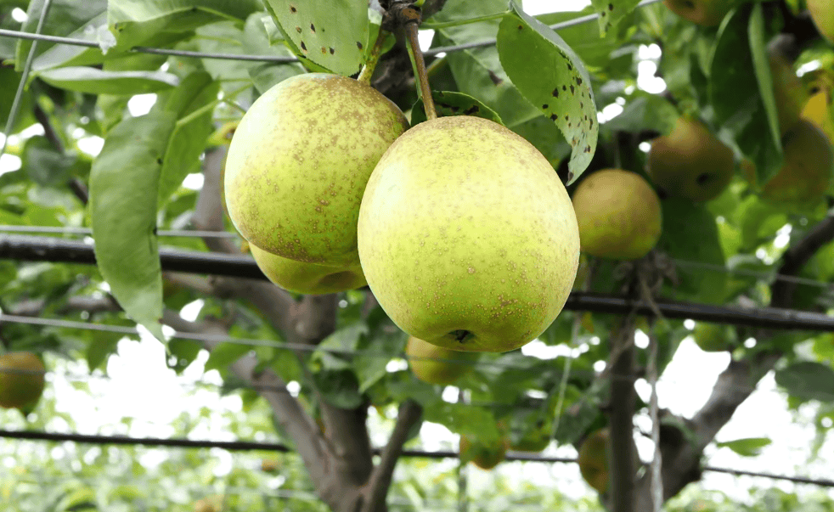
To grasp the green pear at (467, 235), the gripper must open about 8.5 cm.
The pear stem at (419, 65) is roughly 0.4 cm across.
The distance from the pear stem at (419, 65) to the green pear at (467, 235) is 8.1 cm.
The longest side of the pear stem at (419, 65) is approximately 4.2 cm.
